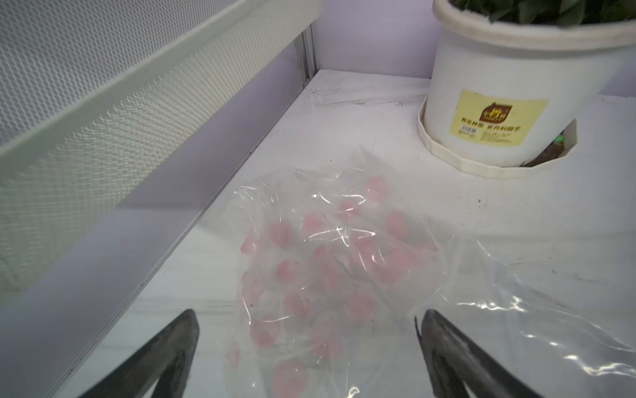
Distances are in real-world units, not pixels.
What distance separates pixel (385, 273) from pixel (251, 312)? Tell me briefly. Looks like 13.6 centimetres.
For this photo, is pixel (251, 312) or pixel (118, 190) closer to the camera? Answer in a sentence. Pixel (118, 190) is nearer the lens.
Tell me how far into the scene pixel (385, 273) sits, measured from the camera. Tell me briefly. Close to 21.7 centimetres.
